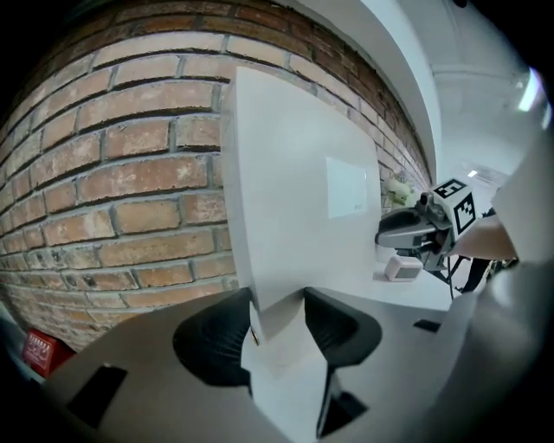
The surface at x=270, y=195 — depth? In centimeters, please. 7.9
Give the depth of the surface at x=257, y=277 relative to the camera. In centimeters, please. 8.0
Kindly provide the distance between the surface at x=248, y=270 and the surface at x=384, y=288. In centimeters, please. 45.4
How much distance separates the camera from the surface at x=346, y=149? In centimeters, please. 11.2
how far apart the surface at x=270, y=195 and the surface at x=293, y=211
In centimeters, please. 2.0
